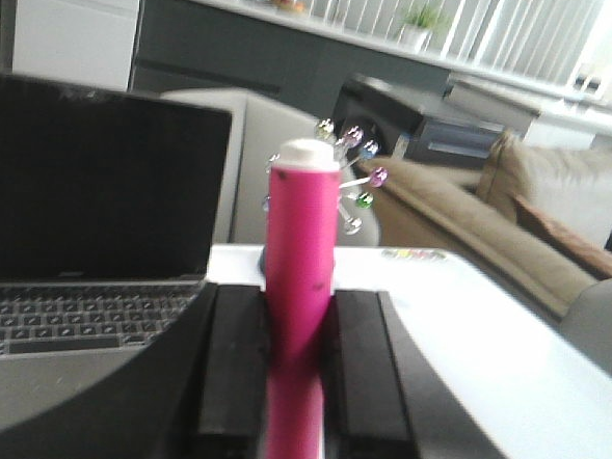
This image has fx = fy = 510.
> At what distance from the camera does the spot at 329,344 appear? Answer in cm. Leave out the unit.
10.1
> I'd like to know the distance between the spot at 429,278 and the spot at 281,152. Answer in cm. Leave out the unit.
76.3
> What's the distance from my viewpoint to the spot at 387,95? Answer in cm. Leave out the unit.
202.6
> Relative to the camera, is the spot at 429,278 nearer than the spot at 388,408? True or false?
false
> depth from camera for the spot at 536,232
Answer in cm. Leave out the unit.
135.5
> How far away does the spot at 281,152 sit from the point where this was shot? Answer in cm. Leave out the unit.
10.3
